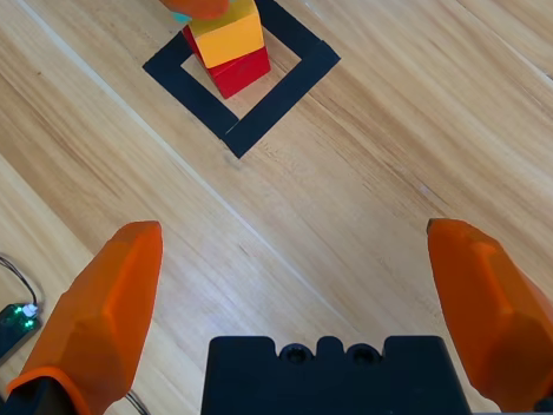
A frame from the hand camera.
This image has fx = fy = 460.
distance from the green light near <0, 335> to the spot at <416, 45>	35.0 centimeters.
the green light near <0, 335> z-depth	30.7 centimeters.
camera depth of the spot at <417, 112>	32.1 centimeters.
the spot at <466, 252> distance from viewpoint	11.7 centimeters.
